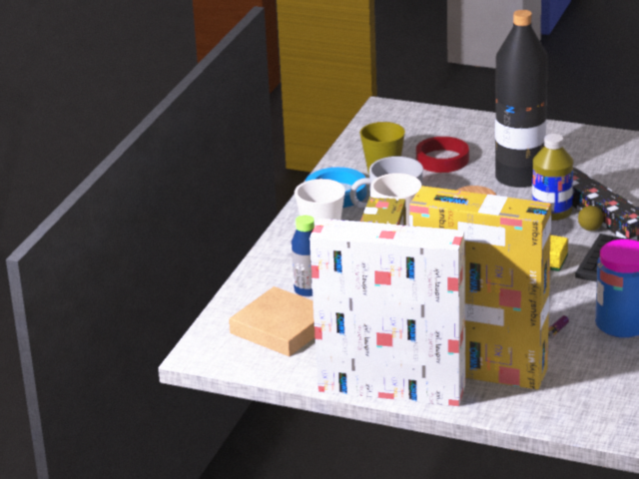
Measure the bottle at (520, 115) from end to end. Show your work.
Actual size ≈ 31.7 cm
Edges: (519, 187), (523, 10)
Apparent size = √((523 − 519)² + (187 − 10)²) = 177 px
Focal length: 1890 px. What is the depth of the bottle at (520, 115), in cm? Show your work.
Depth = focal length × actual size / apparent size = 1890 × 31.7 / 177 = 338.5 cm
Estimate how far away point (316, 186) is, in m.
3.19
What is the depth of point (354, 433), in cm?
378.4
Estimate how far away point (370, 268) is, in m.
2.66
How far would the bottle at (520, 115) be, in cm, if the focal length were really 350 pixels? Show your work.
Depth = focal length × actual size / apparent size = 350 × 31.7 / 177 = 62.7 cm
